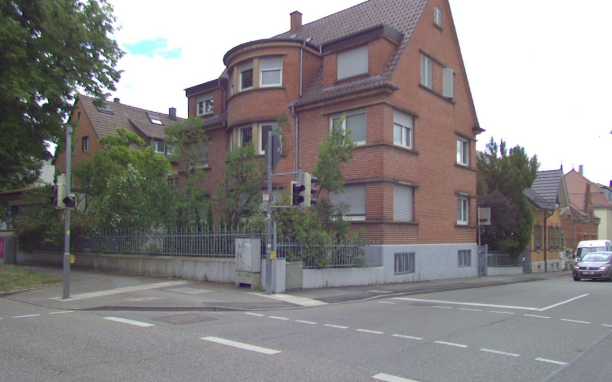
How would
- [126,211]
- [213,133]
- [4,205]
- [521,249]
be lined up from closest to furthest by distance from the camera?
[126,211]
[213,133]
[521,249]
[4,205]

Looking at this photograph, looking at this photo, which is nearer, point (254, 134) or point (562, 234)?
point (254, 134)

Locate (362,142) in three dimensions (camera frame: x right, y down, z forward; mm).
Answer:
(2201, -1849, 18796)

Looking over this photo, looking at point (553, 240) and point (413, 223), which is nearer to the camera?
point (413, 223)

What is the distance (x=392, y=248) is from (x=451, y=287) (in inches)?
122

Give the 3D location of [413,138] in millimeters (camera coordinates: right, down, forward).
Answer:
(4436, -2098, 19939)

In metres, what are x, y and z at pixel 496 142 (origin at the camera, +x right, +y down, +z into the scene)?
(12.43, -3.06, 31.87)

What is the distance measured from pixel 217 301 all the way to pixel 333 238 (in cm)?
533

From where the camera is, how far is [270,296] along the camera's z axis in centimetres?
1222

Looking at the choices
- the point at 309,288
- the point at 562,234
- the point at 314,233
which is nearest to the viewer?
the point at 309,288

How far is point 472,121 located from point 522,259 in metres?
11.3

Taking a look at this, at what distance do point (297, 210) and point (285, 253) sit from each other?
6.49 ft

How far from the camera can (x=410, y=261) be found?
19.0 metres

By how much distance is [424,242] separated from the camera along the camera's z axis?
20.1 metres

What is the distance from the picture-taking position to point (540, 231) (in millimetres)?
35436

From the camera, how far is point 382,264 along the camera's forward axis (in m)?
17.4

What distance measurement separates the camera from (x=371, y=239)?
17.9 metres

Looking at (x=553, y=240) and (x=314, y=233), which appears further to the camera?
(x=553, y=240)

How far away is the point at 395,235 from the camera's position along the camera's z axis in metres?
18.3

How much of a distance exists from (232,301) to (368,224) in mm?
7865

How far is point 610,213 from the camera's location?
6206 cm

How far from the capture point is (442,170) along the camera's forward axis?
864 inches

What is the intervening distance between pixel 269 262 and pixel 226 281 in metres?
1.48
